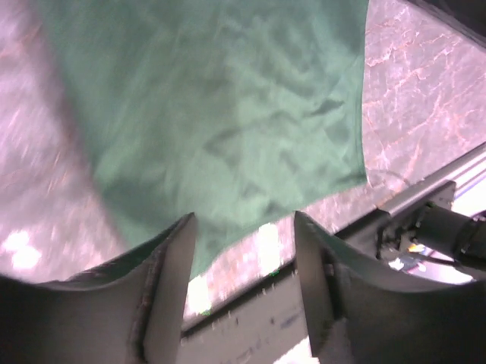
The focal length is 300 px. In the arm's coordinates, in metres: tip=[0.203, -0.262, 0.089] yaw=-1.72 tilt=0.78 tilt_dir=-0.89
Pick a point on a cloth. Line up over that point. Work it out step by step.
Cloth: at (216, 108)
Going straight down, the gripper lands at: (181, 178)
Gap right in the image ≈ 0.030 m
Gap up in the image ≈ 0.048 m
Image right, in the arm's axes = (cos(yaw), sin(yaw)) = (cos(-1.72), sin(-1.72)) = (-0.149, -0.989)
Image up, in the arm's axes = (-sin(yaw), cos(yaw)) = (0.989, -0.149)
Move = gap right * image right + gap up * image up = 0.030 * (-0.149, -0.989) + 0.048 * (0.989, -0.149) = (0.043, -0.037) m
Target = tip + move = (0.203, -0.262) + (0.043, -0.037) = (0.246, -0.299) m
Distance to move = sqrt(0.043^2 + (-0.037)^2) = 0.057 m
Already lined up (within 0.02 m)? 0.057 >= 0.02, so no
